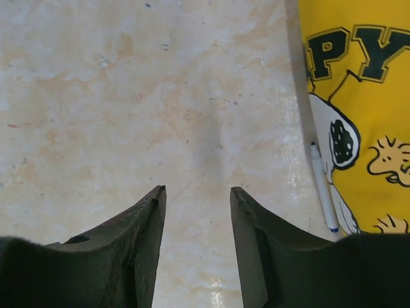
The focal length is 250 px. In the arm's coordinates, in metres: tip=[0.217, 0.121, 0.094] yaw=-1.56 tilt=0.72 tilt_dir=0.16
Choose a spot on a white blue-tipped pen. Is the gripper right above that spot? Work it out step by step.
White blue-tipped pen: at (321, 189)
Where the gripper would land: (211, 164)
Gap right in the image ~ 0.099 m
Gap up in the image ~ -0.019 m
Image right, in the arm's axes = (cos(yaw), sin(yaw)) = (cos(-1.56), sin(-1.56)) = (0.011, -1.000)
Image up, in the arm's axes = (-sin(yaw), cos(yaw)) = (1.000, 0.011)
Move = gap right * image right + gap up * image up = 0.099 * (0.011, -1.000) + (-0.019) * (1.000, 0.011) = (-0.018, -0.099) m
Target = tip + move = (0.217, 0.121) + (-0.018, -0.099) = (0.199, 0.022) m
Distance to move = sqrt((-0.018)**2 + (-0.099)**2) = 0.101 m
Lined up (within 0.02 m)? 0.101 >= 0.02, so no
